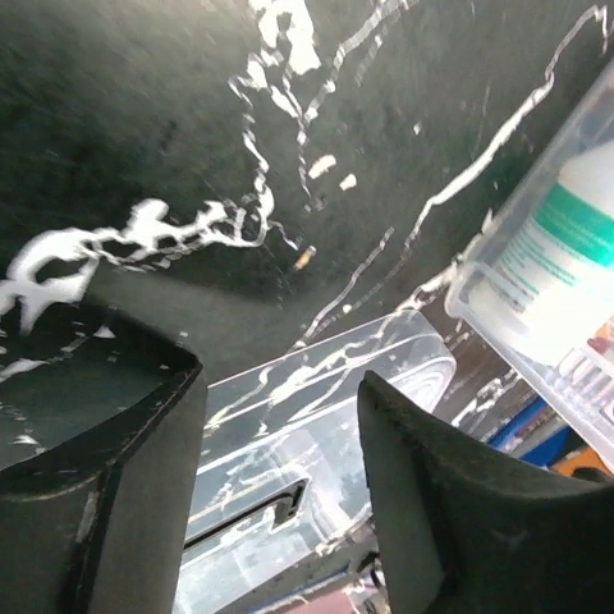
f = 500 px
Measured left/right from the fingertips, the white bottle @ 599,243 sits 10cm to the right.
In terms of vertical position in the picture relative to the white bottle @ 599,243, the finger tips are further down.
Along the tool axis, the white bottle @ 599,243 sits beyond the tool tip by 4cm.
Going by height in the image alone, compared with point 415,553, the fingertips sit higher.
